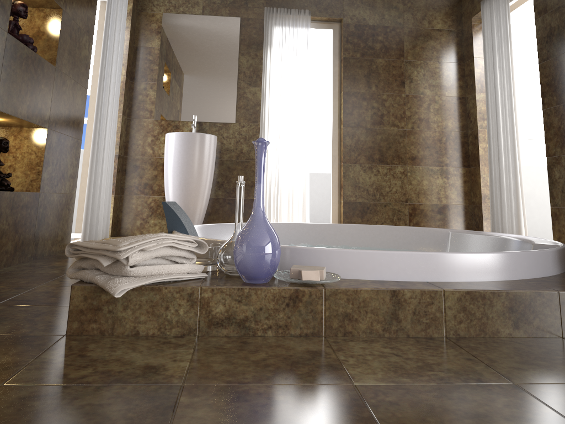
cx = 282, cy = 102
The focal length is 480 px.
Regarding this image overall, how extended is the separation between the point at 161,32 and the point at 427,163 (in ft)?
9.54

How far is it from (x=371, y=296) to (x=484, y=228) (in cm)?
355

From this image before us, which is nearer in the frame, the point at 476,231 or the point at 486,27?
the point at 476,231

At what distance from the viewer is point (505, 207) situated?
156 inches

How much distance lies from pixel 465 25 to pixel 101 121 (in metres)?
3.65

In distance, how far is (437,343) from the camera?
1.24m

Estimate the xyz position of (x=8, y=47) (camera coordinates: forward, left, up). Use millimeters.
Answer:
(2198, 1265, 254)

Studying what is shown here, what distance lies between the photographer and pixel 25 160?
8.67 feet

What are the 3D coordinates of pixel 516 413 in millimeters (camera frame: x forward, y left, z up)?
(829, -407, -542)

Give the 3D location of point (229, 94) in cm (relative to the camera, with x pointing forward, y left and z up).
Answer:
(463, 51, 7)

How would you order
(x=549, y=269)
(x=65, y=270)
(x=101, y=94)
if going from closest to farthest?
(x=549, y=269), (x=65, y=270), (x=101, y=94)

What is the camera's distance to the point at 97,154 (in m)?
3.42

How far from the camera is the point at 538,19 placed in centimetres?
369

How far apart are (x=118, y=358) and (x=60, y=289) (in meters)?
0.89

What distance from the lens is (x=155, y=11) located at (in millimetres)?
4737

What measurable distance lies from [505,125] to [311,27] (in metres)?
2.08

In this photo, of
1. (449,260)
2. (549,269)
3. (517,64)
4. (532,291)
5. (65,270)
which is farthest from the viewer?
(517,64)

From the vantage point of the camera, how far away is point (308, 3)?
4900 millimetres

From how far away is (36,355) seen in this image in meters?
1.06

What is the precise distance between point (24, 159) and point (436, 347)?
2.34 m

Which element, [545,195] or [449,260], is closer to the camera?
[449,260]

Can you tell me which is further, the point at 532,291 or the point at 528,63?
the point at 528,63

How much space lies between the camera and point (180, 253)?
1.35 m
